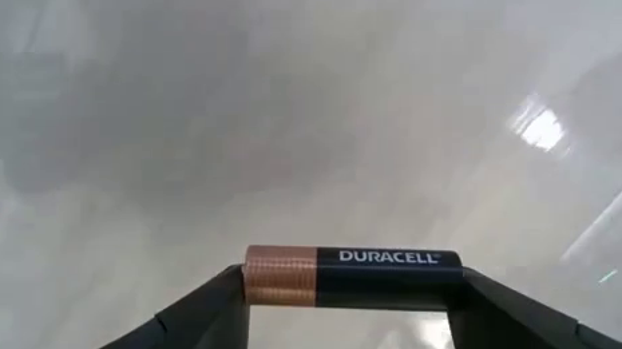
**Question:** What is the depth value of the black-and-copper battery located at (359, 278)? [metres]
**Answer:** 0.093 metres from the camera.

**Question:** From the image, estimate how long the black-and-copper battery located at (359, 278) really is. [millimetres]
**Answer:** My estimate is 47 millimetres.

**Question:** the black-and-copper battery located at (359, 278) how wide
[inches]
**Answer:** That'd be about 0.5 inches.

